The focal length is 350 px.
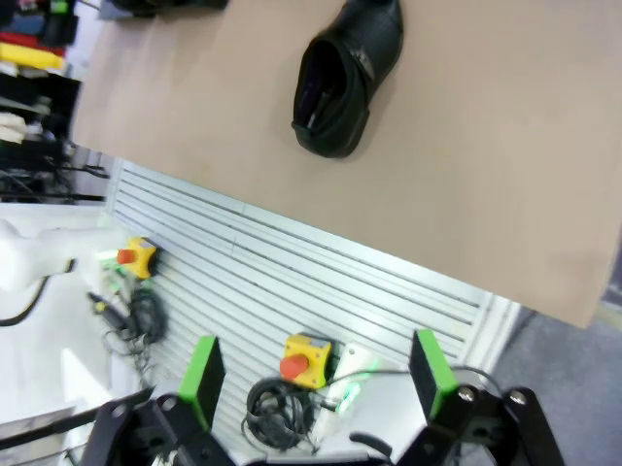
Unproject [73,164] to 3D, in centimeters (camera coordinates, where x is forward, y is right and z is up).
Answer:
(246.6, -198.4, 63.5)

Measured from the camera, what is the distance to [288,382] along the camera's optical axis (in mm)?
644

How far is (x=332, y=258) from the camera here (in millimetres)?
612

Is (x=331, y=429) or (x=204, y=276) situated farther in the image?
(x=204, y=276)

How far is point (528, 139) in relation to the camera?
1.136 feet

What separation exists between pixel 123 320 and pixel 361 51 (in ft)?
2.86

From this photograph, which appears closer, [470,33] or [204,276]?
[470,33]

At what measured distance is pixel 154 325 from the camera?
0.81 m

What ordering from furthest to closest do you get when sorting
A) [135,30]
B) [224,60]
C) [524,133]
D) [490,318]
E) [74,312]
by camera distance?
[74,312]
[135,30]
[224,60]
[490,318]
[524,133]

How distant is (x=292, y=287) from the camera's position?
0.65 m

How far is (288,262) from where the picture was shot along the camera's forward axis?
65.5 centimetres

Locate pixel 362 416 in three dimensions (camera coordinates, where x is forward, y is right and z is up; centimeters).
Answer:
(46.1, 7.4, -25.1)

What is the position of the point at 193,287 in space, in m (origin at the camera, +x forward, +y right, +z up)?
(0.775, -0.265, -0.108)

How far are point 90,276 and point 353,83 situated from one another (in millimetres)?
801

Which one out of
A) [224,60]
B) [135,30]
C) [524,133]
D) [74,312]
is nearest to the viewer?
[524,133]

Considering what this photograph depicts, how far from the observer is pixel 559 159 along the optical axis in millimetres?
330

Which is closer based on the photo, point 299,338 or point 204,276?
point 299,338

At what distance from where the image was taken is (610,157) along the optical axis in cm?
29.7

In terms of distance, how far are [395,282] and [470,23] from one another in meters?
0.41

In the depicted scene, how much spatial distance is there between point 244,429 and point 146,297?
0.40 metres

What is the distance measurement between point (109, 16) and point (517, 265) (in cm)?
96.0

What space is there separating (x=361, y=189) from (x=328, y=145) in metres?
0.08

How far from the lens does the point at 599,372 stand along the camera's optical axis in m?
0.92
